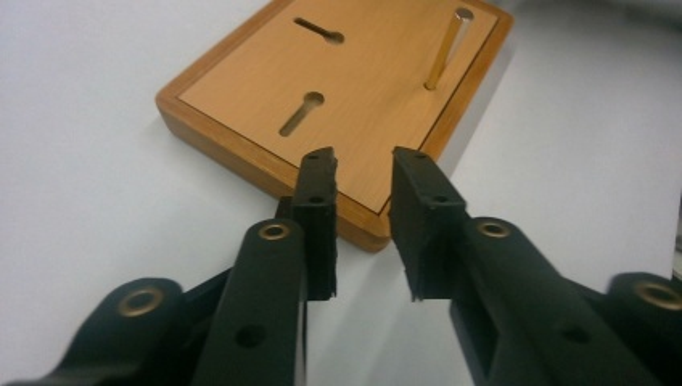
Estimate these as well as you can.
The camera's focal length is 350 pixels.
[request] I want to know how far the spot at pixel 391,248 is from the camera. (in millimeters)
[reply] About 154 millimeters.
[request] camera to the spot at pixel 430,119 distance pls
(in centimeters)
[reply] About 16.6 centimeters.
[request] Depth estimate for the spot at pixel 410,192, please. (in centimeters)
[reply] About 9.0 centimeters.
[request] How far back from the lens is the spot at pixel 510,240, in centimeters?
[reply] About 7.3 centimeters.
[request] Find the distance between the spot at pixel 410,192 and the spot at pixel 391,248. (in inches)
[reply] About 2.7 inches.
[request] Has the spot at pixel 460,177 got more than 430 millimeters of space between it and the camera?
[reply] Nope.
